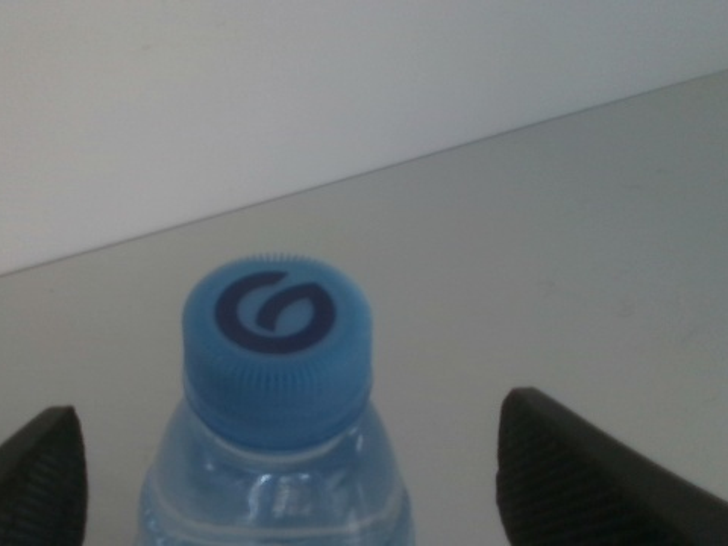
**From the camera, how far is the blue cap at [278, 348] in mm? Digits only.**
335

